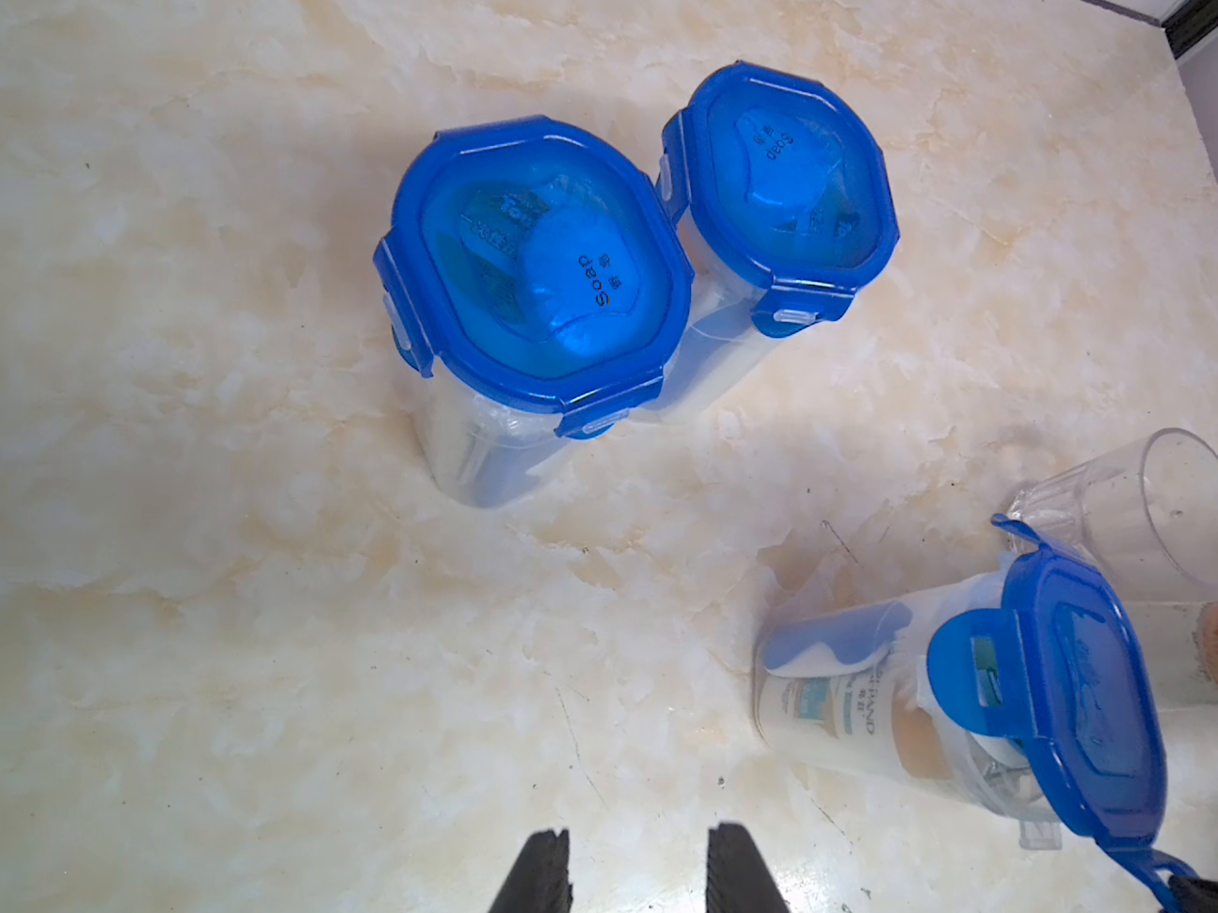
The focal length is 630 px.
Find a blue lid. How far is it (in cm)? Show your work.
Location: (533, 267)
Edge pixels: (393, 206), (683, 329)
Size in the image = sqrt((683 - 393)^2 + (329 - 206)^2) = 315 px
Actual size ≈ 8.4 cm
Depth = focal length * actual size / size in the image = 630 * 8.4 / 315 = 16.8 cm
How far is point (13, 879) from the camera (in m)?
0.217
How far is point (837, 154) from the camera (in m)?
0.224
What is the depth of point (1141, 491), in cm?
33.2
